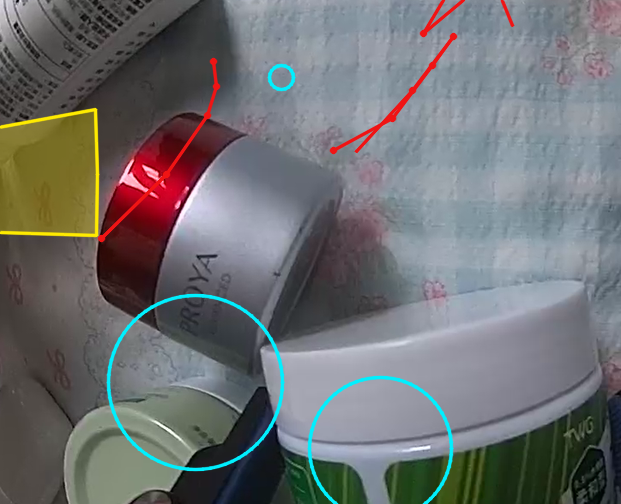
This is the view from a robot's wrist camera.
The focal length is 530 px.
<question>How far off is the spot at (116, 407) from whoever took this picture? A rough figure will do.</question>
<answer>Approximately 130mm.</answer>
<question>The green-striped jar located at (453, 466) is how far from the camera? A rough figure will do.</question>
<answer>I'd say 70mm.</answer>
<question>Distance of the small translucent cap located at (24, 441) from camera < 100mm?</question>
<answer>no</answer>
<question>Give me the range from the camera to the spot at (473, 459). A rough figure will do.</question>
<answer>About 70mm.</answer>
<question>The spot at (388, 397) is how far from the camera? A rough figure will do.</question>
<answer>I'd say 74mm.</answer>
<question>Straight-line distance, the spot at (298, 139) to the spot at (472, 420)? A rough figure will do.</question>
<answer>approx 93mm</answer>
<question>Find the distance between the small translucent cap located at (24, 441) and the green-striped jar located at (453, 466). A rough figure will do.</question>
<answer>Roughly 175mm.</answer>
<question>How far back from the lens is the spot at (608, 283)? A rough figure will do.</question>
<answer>114mm from the camera.</answer>
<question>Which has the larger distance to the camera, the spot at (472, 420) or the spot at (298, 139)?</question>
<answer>I think the spot at (298, 139).</answer>
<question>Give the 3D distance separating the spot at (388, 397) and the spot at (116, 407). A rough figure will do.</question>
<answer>The distance is about 87mm.</answer>
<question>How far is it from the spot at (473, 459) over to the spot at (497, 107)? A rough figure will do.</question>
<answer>That's roughly 87mm.</answer>
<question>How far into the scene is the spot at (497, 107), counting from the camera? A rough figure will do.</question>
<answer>Somewhere near 121mm.</answer>
